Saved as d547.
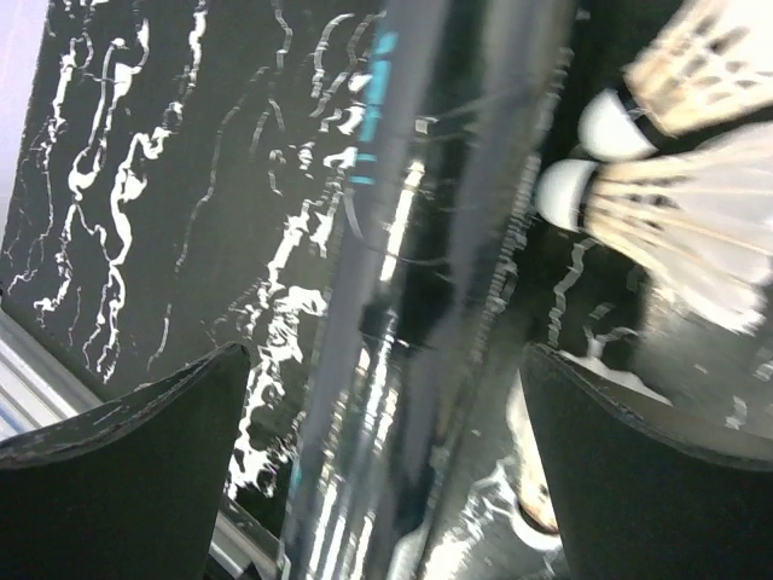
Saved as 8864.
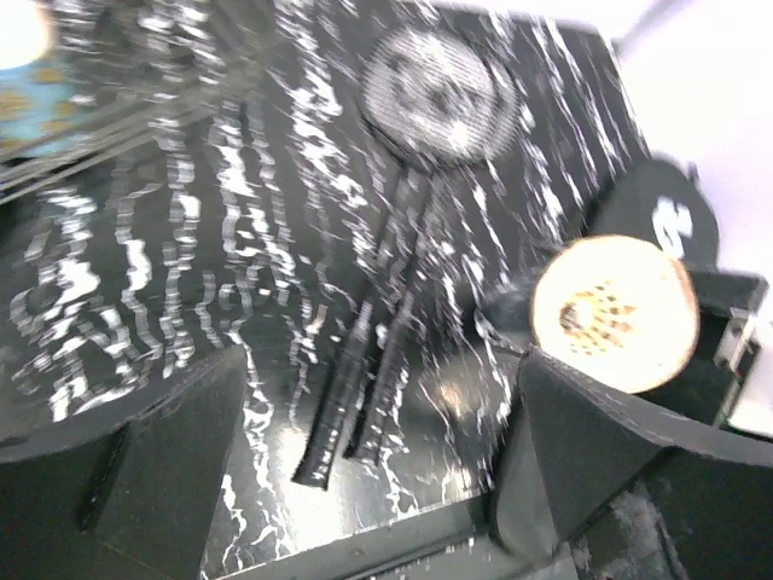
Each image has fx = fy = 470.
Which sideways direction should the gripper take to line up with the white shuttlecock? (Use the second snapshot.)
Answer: right
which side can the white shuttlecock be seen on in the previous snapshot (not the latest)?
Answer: right
